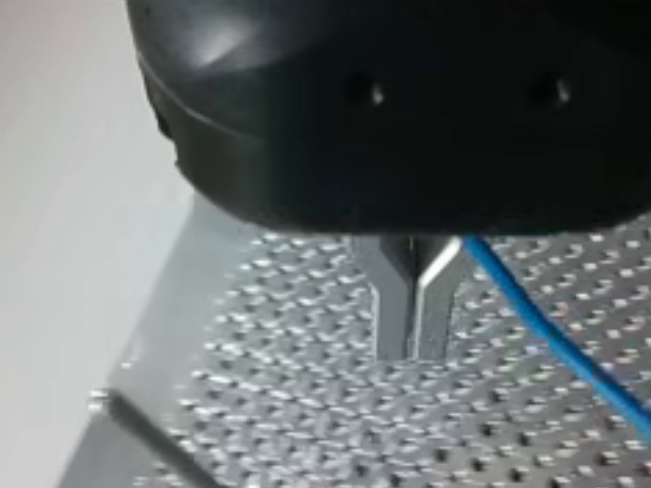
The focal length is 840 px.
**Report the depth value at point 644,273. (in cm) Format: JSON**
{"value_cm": 47.2}

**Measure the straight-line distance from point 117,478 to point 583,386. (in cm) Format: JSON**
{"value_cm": 26.7}

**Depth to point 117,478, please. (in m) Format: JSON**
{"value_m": 0.481}

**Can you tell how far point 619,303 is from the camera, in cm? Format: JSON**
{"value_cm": 46.7}

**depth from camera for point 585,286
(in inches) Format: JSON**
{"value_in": 18.8}

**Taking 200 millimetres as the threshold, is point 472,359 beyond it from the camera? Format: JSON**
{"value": true}

